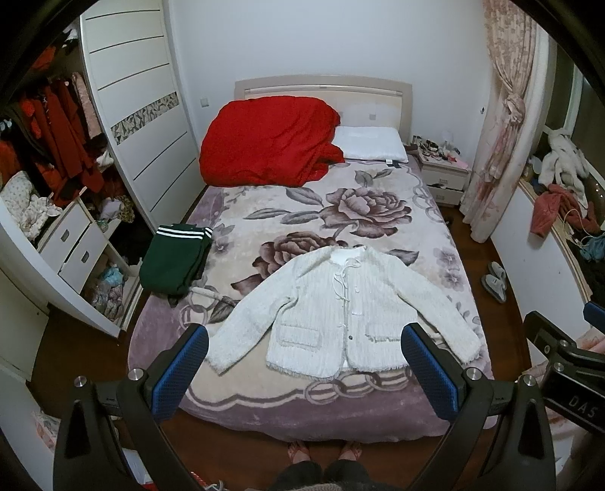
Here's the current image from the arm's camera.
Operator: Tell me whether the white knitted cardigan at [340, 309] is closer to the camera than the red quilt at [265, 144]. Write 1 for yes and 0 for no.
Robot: 1
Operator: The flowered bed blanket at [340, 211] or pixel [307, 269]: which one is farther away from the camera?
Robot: flowered bed blanket at [340, 211]
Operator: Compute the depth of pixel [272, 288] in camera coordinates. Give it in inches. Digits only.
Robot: 32.9
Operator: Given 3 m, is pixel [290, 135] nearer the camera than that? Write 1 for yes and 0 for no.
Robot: 1
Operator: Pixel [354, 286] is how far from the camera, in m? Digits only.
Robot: 0.857
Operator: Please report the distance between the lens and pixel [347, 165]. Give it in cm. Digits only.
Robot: 144.0
